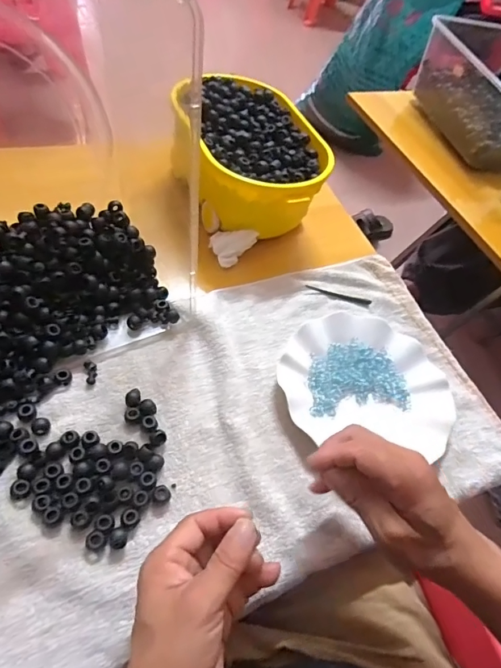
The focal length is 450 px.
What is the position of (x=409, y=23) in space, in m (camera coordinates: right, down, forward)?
(0.475, -0.926, 1.329)

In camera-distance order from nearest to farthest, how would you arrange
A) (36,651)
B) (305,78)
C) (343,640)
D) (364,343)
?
1. (36,651)
2. (343,640)
3. (364,343)
4. (305,78)

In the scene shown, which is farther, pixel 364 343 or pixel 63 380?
pixel 364 343

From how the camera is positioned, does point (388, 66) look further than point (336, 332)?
Yes

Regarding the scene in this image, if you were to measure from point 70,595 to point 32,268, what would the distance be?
27.9 cm

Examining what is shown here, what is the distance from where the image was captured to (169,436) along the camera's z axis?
41.2cm

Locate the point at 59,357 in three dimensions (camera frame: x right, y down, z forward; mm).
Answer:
(-179, 22, 418)

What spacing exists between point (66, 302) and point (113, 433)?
13.5 centimetres

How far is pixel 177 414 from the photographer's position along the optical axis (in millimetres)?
427

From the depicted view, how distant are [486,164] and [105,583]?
2.673 feet

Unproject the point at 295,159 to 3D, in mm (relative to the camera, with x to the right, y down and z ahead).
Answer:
(55, -216, 552)

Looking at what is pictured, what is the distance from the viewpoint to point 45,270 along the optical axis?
425 millimetres

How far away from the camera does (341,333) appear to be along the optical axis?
1.664 ft

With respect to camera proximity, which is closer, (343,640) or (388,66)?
(343,640)

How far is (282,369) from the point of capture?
45.3cm

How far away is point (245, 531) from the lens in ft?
1.00

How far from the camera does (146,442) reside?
40.3 centimetres

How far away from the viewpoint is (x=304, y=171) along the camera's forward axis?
1.774 feet

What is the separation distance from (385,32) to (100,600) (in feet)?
5.31

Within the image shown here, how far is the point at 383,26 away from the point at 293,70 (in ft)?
3.17

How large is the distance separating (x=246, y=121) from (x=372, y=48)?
3.644ft

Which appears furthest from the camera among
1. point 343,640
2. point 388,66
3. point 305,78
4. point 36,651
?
point 305,78

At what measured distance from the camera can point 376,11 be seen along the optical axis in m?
1.36
